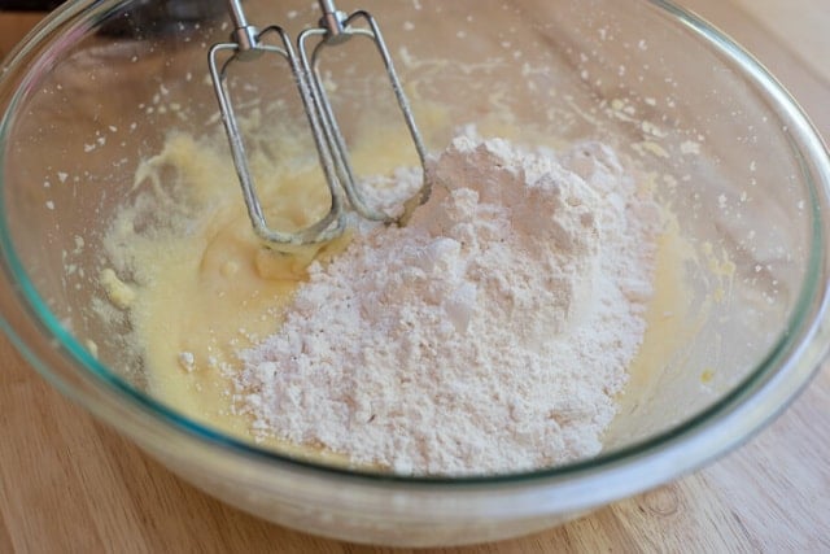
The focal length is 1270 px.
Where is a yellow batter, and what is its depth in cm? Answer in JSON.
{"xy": [250, 280], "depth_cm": 40.7}
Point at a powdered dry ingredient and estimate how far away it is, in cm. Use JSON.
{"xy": [467, 321], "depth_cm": 36.7}
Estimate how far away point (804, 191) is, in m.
0.364
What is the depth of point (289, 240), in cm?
40.4
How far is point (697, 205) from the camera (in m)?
0.414
